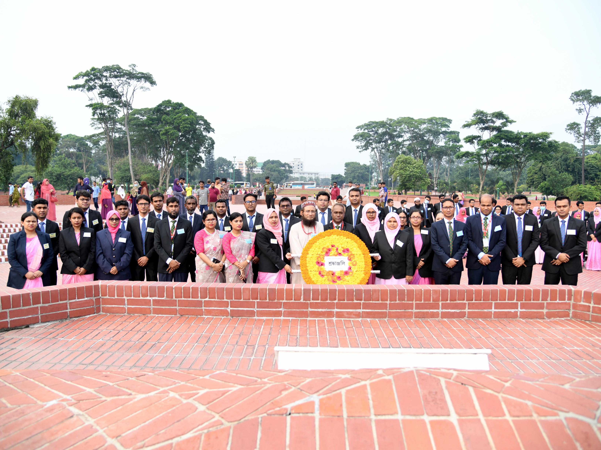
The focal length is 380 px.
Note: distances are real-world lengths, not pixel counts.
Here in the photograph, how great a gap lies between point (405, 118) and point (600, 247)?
6235 centimetres

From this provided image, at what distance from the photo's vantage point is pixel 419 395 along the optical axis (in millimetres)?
1915

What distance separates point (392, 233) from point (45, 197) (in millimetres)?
13222

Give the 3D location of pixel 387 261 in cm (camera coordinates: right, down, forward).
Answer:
(121, 51, 533)

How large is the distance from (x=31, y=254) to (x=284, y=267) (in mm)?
3343

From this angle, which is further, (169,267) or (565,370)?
(169,267)

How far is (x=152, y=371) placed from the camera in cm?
281

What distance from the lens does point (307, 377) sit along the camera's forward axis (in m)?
2.18

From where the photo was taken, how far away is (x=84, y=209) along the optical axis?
21.2 feet

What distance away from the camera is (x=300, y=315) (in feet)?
12.9

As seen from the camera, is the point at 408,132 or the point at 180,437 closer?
the point at 180,437

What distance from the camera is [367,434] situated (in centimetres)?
180

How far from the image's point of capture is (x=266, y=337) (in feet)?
11.4

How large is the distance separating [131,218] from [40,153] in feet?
85.3

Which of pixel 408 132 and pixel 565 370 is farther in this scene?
pixel 408 132

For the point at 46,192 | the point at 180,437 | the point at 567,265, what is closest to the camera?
the point at 180,437

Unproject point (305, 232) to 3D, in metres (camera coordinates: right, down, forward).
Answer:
(0.07, 0.11, 5.45)

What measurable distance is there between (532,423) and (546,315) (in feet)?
8.92

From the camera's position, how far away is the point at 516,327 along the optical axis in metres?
3.78

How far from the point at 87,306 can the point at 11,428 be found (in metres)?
2.22

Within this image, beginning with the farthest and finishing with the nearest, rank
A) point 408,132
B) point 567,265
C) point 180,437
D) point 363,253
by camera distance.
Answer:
point 408,132 > point 567,265 > point 363,253 > point 180,437

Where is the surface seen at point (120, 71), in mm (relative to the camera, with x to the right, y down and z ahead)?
(-19696, -16762, 40970)

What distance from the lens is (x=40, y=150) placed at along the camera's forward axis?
2605 centimetres
